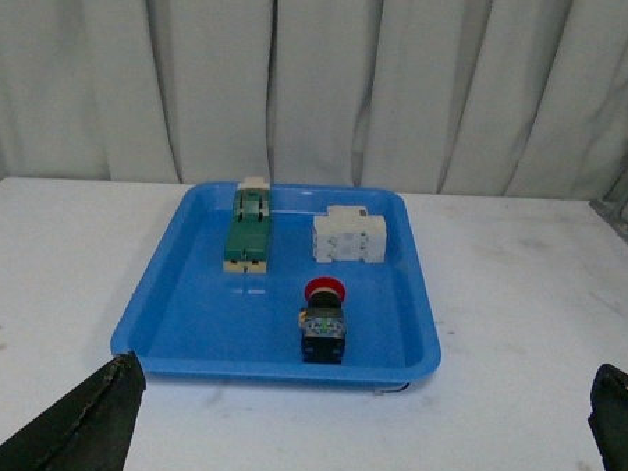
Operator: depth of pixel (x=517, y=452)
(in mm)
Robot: 397 millimeters
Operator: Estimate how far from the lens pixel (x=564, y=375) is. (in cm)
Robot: 46.5 centimeters
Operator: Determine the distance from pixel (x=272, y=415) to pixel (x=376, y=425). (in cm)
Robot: 7.9 centimeters
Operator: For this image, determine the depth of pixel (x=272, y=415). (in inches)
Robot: 16.5 inches
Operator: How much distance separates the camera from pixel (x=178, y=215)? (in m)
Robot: 0.610 meters
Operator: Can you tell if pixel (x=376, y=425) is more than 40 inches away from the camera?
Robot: no
